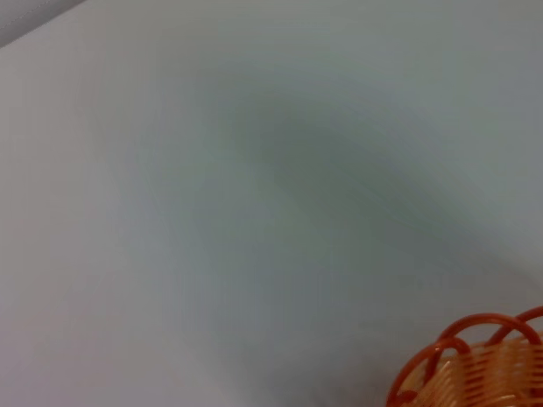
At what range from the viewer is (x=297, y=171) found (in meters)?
0.268

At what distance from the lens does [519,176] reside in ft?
0.888

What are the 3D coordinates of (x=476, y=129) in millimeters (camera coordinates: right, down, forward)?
(108, -39, 284)

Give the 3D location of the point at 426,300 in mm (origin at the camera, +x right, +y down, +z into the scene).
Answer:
(69, 43, 239)

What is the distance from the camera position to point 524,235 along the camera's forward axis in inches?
10.02

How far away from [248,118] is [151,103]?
52 mm

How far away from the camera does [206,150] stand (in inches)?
10.63

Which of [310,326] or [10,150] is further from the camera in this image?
[10,150]

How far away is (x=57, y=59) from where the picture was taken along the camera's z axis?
0.297 meters

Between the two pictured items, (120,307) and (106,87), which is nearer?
(120,307)

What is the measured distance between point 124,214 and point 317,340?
0.347 feet

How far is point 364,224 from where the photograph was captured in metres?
0.255

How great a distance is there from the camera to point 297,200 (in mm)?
258

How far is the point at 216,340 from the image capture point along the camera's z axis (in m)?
0.223

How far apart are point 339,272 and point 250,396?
66mm

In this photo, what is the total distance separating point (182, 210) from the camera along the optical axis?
253mm

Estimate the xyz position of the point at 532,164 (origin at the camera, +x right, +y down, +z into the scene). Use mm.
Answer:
(132, -20, 274)

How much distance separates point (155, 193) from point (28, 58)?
11.8 centimetres

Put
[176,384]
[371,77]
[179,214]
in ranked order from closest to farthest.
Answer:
[176,384]
[179,214]
[371,77]

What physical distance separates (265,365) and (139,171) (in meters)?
0.112

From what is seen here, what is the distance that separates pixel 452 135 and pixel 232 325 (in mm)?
152

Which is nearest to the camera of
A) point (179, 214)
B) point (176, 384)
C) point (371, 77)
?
point (176, 384)
